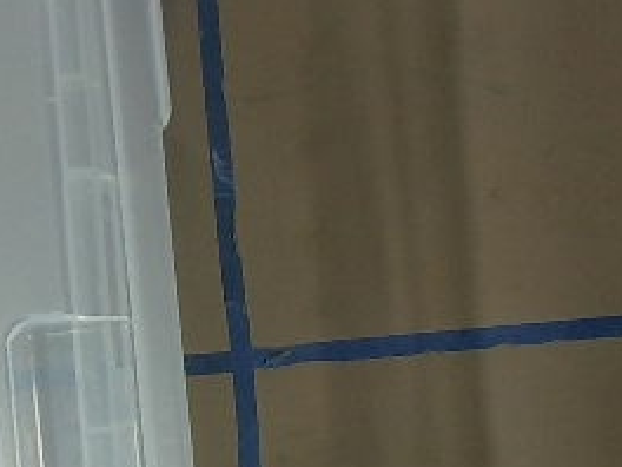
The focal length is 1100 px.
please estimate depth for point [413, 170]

51.6 cm

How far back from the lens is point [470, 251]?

51.3 cm

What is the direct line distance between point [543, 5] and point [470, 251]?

11.9 cm

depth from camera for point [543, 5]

52.2 cm

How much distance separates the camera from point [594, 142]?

51.7 cm

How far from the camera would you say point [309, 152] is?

51.7 cm

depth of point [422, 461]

50.4 cm

